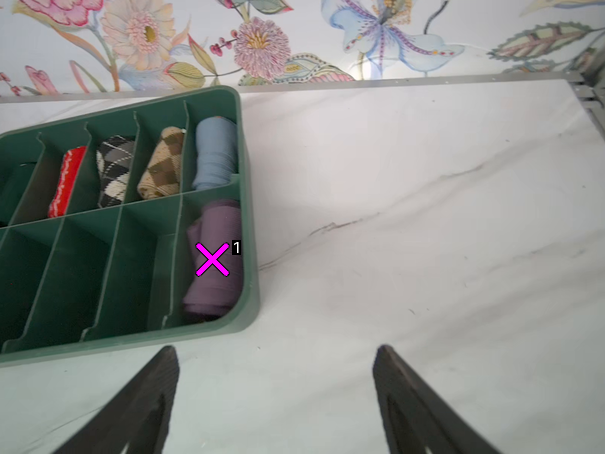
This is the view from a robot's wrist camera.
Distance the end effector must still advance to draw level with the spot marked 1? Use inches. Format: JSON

{"answer_in": 4.1}

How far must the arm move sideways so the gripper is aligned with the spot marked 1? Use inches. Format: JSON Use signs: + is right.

{"right_in": -1.8}

